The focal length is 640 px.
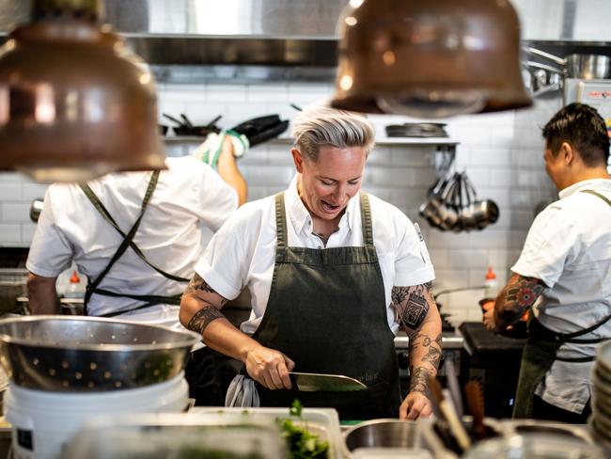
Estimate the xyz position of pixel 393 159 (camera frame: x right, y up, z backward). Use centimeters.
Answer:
(64, 51, -470)

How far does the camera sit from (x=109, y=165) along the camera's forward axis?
1.08 m

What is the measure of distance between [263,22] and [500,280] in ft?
8.65

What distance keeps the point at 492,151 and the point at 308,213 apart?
2705 mm

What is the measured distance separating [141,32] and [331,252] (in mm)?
1855

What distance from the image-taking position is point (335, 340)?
7.61 feet

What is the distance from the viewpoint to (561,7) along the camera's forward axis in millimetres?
3168

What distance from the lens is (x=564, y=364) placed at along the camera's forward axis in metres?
2.91

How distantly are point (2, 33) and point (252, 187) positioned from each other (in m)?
1.87

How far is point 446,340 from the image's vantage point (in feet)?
12.8

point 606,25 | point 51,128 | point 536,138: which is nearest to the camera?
point 51,128

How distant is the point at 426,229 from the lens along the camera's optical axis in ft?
15.5

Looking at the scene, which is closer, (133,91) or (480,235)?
(133,91)

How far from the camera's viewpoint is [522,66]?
1155mm

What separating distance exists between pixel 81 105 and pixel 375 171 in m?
3.79

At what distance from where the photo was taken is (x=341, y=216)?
97.9 inches

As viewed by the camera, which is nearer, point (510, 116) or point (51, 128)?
point (51, 128)

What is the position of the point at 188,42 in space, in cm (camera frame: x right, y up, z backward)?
(-67, 107, -369)

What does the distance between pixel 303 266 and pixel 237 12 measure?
150cm

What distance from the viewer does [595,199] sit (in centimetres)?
280

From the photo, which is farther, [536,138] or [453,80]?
[536,138]

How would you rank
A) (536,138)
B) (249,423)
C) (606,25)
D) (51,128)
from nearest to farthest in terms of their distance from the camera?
1. (51,128)
2. (249,423)
3. (606,25)
4. (536,138)

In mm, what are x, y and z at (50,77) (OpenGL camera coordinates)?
(-406, 242, -1026)
